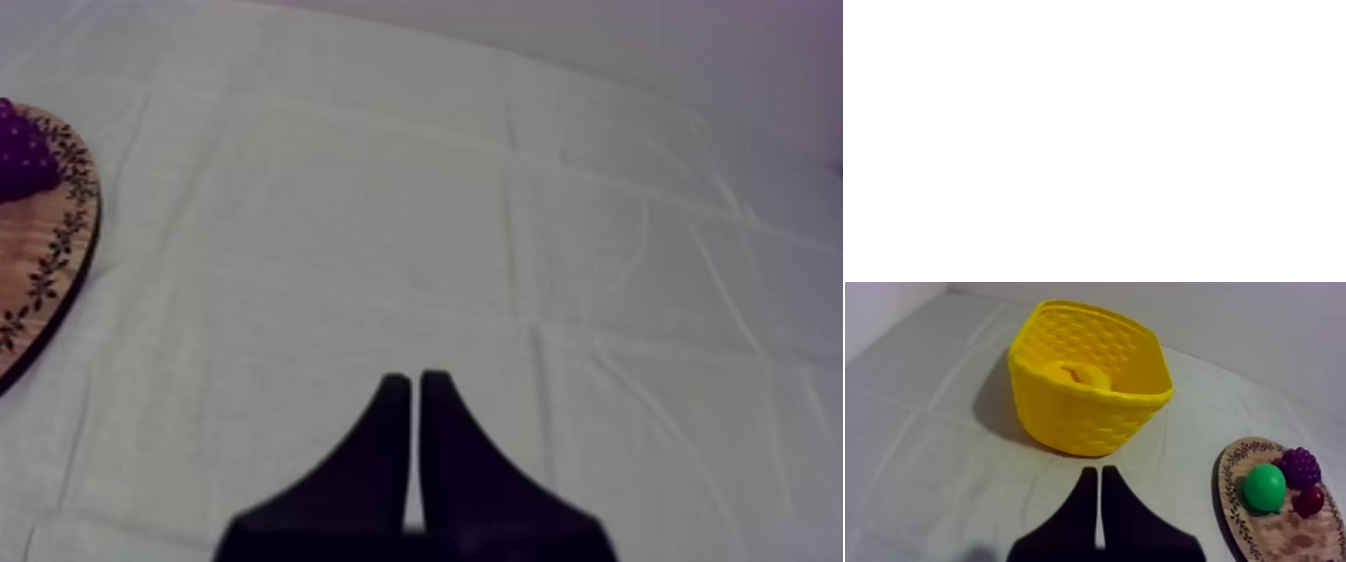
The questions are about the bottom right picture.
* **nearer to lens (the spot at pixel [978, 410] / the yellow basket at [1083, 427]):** the yellow basket at [1083, 427]
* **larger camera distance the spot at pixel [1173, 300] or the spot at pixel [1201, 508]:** the spot at pixel [1173, 300]
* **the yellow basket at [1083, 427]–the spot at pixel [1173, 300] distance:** 47.7 centimetres
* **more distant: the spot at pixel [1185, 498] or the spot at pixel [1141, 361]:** the spot at pixel [1141, 361]
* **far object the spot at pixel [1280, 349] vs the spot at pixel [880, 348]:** the spot at pixel [1280, 349]
